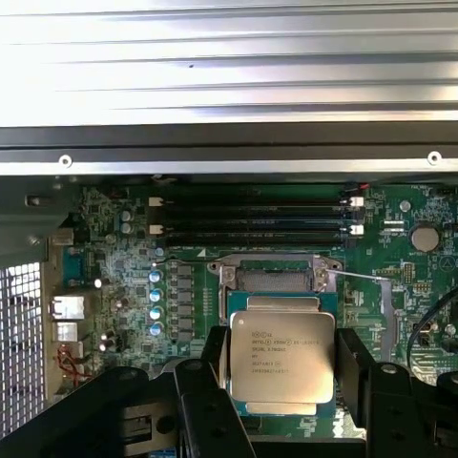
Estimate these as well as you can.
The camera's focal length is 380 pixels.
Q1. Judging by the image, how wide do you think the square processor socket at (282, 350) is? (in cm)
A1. 3.8 cm

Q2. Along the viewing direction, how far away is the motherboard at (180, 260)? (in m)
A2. 0.294 m

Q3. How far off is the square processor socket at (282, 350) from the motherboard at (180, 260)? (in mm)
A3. 171 mm

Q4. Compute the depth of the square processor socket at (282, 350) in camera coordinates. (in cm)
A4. 13.9 cm

